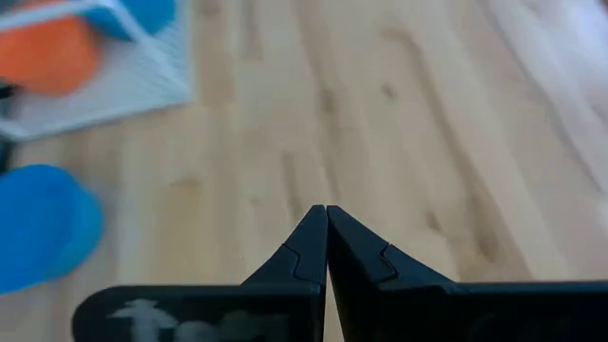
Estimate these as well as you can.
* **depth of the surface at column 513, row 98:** 31.5 cm
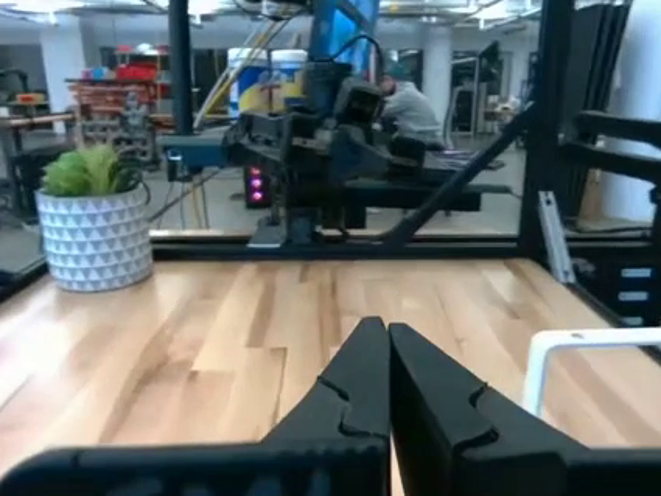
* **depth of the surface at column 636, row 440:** 33.0 cm
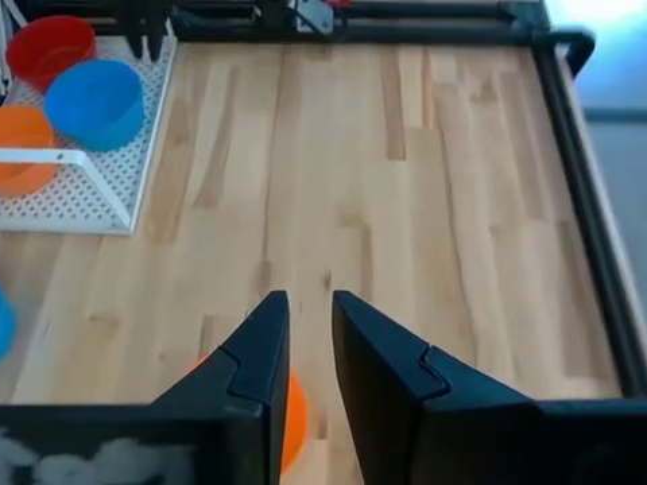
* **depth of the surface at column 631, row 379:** 43.7 cm
